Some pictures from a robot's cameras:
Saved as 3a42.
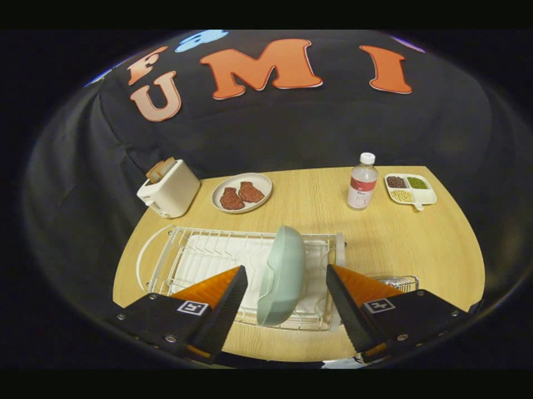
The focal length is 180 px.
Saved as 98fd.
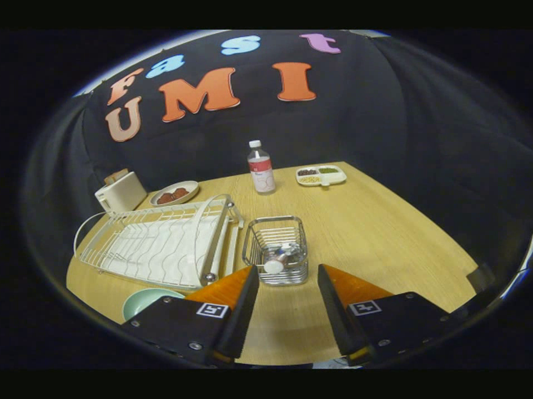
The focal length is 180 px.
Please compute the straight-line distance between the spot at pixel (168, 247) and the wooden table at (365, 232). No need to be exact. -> 41 centimetres.
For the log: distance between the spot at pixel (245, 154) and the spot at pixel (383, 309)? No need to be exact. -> 70 centimetres.
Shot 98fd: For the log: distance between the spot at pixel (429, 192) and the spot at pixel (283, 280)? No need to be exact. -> 71 centimetres.
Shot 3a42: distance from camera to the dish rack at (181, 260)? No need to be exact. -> 42 centimetres.
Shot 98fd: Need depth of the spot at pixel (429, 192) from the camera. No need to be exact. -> 51 centimetres.
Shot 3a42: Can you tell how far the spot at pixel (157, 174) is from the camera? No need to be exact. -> 50 centimetres.
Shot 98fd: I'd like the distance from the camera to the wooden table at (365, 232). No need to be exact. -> 31 centimetres.
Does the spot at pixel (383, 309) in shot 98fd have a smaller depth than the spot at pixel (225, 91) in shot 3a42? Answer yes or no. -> Yes.
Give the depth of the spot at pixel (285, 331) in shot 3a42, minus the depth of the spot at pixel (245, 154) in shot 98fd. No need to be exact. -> -44 centimetres.
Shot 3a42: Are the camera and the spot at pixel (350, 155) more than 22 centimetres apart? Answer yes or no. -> Yes.
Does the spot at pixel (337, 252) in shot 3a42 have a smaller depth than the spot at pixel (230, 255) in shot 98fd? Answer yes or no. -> Yes.
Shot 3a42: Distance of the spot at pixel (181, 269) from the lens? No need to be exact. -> 40 centimetres.
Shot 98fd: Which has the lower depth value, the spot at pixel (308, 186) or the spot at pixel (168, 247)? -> The spot at pixel (168, 247).
